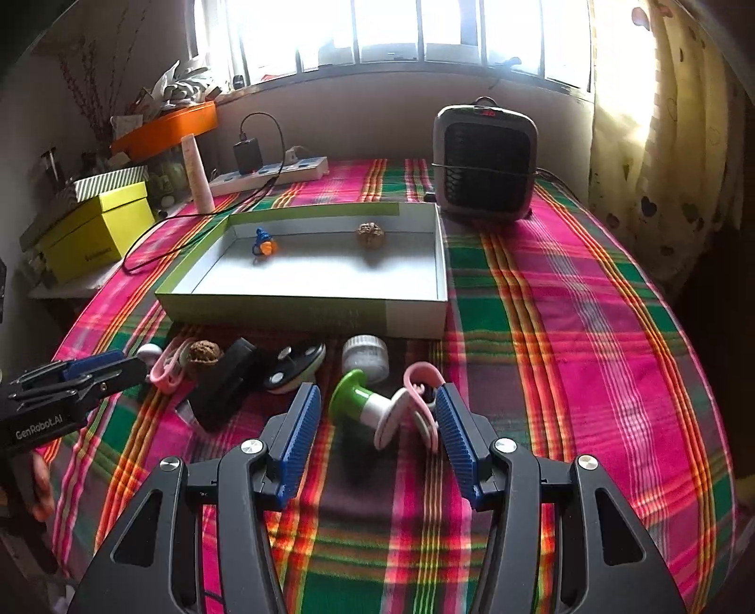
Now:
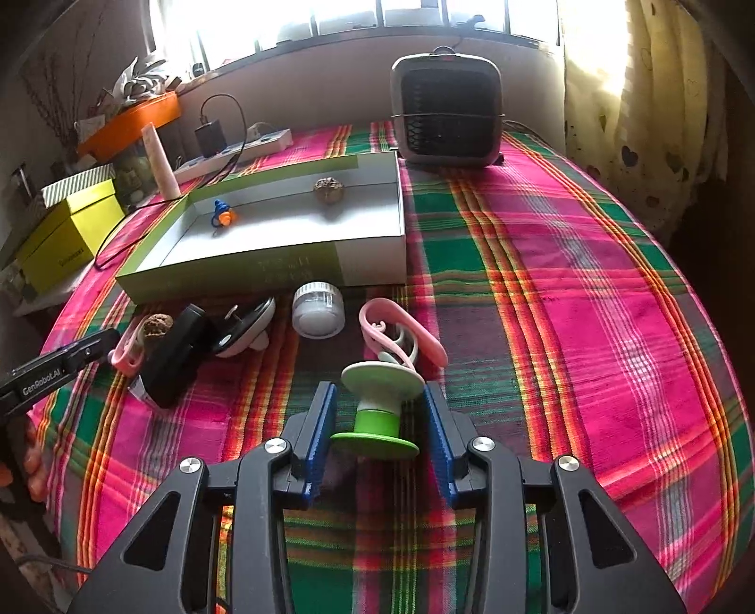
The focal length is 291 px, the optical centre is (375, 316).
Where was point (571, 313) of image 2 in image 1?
[580, 375]
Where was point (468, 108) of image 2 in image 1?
[505, 165]
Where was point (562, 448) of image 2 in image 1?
hidden
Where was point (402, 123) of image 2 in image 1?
[442, 172]
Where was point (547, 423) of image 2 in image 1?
hidden
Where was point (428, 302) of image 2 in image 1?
[460, 360]
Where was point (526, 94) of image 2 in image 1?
[555, 140]
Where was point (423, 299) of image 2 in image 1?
[455, 356]
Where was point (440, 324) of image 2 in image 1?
[469, 380]
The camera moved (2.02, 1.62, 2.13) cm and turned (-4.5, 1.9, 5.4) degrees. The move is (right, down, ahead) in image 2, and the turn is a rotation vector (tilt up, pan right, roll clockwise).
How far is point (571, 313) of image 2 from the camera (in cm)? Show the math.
Same point in image 1: (580, 375)
Lens distortion: too large to triangulate
Depth by eye ≈ 14.6 cm
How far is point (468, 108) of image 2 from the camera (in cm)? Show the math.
Same point in image 1: (505, 165)
Lens distortion: too large to triangulate
Depth by eye ≈ 22.5 cm
